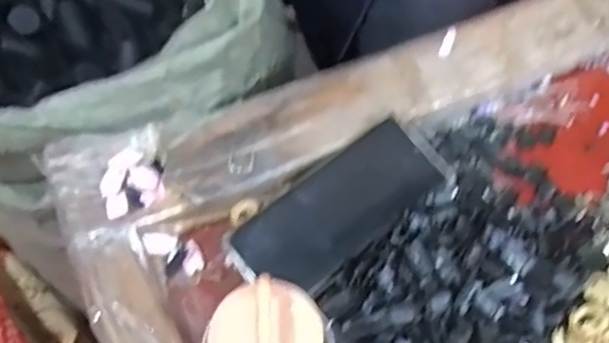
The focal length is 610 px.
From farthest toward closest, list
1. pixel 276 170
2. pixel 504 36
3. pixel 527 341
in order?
pixel 504 36 > pixel 276 170 > pixel 527 341

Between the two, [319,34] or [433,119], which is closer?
[433,119]

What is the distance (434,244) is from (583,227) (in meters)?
0.136

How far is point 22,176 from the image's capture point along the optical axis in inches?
23.73

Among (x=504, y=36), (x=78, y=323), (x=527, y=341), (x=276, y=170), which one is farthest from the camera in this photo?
(x=78, y=323)

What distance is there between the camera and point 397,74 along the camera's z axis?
50.3 centimetres

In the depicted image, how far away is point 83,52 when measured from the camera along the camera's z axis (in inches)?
26.22

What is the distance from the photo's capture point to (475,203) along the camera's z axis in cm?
45.2

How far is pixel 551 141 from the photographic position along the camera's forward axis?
1.695 ft

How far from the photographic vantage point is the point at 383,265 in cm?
41.9

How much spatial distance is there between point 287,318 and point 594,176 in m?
0.315

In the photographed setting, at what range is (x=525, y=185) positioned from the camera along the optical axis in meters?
0.490

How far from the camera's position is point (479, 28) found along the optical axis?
20.89 inches

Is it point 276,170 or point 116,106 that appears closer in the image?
point 276,170

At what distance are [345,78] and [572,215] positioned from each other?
21.3 centimetres

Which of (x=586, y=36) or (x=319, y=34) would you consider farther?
(x=319, y=34)

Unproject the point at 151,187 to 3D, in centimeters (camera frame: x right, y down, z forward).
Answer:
(-11.5, 1.3, 46.9)

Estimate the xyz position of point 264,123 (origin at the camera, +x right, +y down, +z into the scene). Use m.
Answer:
(-0.030, -0.037, 0.481)

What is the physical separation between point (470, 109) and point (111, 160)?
29.0 centimetres

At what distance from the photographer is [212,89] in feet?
1.795

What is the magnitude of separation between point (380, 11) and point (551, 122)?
0.821 ft

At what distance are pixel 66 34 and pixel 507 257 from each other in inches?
20.83

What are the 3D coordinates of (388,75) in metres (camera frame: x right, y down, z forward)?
(0.069, -0.078, 0.502)
